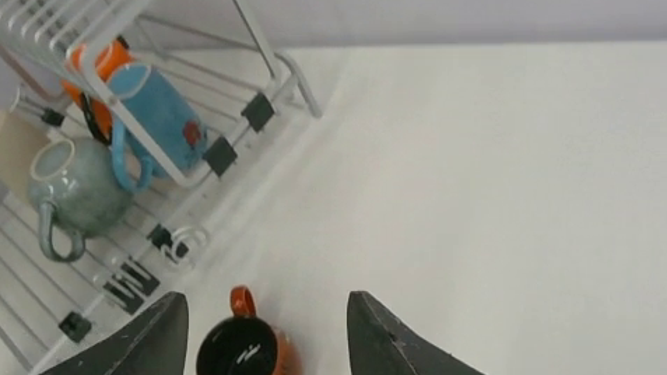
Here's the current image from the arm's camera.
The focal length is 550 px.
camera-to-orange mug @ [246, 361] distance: 18.4 inches
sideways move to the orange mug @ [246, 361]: 0.9 inches left
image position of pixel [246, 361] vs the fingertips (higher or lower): lower
